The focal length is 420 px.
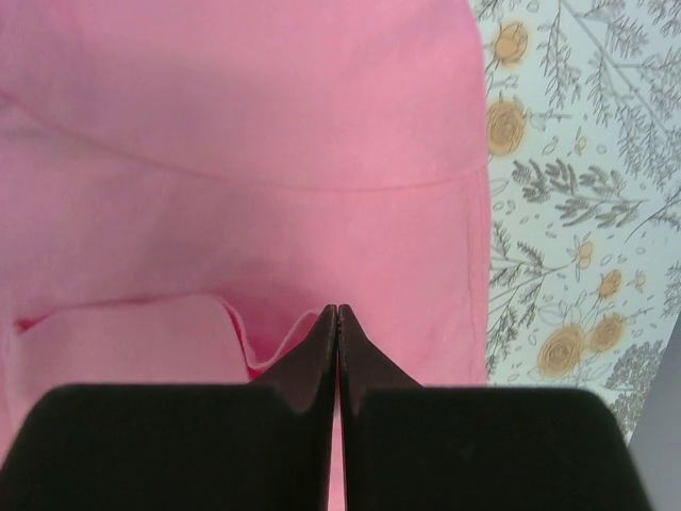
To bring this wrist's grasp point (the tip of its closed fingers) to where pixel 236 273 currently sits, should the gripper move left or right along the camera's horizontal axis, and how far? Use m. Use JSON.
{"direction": "left", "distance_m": 0.045}

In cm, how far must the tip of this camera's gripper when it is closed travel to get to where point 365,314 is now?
7.1

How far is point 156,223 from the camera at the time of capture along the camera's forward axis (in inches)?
6.72

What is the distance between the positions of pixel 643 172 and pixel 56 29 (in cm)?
30.9

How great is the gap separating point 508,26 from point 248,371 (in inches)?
8.07

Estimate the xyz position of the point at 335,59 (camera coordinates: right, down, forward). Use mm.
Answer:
(-2, -85, 176)

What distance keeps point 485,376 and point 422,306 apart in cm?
7.5

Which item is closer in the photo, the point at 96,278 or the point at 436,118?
the point at 96,278

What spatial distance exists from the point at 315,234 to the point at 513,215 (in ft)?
0.38

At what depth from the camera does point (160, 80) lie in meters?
0.16

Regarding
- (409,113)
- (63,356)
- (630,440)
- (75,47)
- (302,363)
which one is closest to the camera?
(302,363)

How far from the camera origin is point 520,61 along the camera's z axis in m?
0.21

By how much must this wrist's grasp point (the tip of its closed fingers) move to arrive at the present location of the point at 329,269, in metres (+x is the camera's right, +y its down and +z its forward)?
(-0.004, -0.014, 0.054)

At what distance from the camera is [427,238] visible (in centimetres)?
21.7

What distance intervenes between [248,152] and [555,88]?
0.16 metres

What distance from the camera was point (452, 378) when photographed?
0.25 metres

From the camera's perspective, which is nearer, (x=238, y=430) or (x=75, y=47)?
(x=238, y=430)

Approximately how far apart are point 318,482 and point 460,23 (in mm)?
198

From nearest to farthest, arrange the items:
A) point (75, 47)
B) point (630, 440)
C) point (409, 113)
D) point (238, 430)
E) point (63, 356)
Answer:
point (238, 430)
point (75, 47)
point (63, 356)
point (409, 113)
point (630, 440)

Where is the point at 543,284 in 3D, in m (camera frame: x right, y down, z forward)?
(0.125, 0.015, 0.256)

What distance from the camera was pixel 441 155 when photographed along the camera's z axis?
20.6 centimetres

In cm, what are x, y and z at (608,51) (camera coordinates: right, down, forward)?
(14.4, -11.2, 22.2)

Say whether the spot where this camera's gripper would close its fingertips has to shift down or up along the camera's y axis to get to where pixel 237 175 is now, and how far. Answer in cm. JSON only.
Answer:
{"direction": "up", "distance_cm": 5.5}

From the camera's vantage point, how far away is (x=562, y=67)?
21.5cm

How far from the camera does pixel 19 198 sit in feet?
0.50

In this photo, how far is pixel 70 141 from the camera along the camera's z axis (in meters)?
0.15

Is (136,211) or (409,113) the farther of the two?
(409,113)
